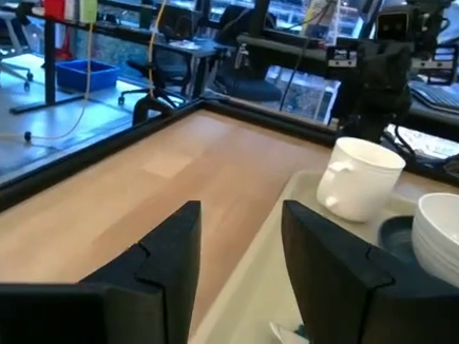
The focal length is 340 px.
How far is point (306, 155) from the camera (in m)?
0.65
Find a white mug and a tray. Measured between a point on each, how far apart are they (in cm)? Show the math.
White mug: at (361, 174), depth ~ 41.3 cm
Tray: at (253, 303), depth ~ 29.6 cm
Offset in the image plane ~ 18.3 cm
Depth offset = 41.3 - 29.6 = 11.7 cm
Straight-line distance = sqrt(offset in the image plane**2 + depth offset**2) = sqrt(18.3**2 + 11.7**2) = 21.7 cm
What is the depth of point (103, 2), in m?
2.48
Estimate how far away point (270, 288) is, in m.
0.32
